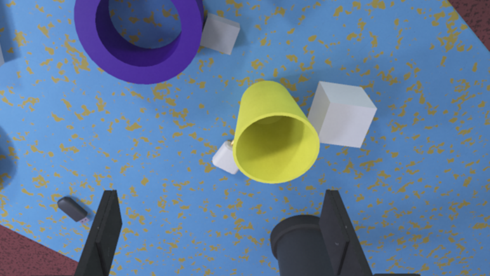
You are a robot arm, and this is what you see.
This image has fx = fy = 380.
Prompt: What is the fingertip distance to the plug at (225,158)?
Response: 30.9 cm.

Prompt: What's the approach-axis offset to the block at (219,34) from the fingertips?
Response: 25.6 cm.

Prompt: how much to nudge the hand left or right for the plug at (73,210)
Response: Left 19.2 cm.

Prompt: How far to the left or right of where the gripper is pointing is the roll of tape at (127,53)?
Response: Left 8.8 cm.

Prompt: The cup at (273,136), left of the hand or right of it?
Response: Right.

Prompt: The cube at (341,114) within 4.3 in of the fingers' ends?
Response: No.

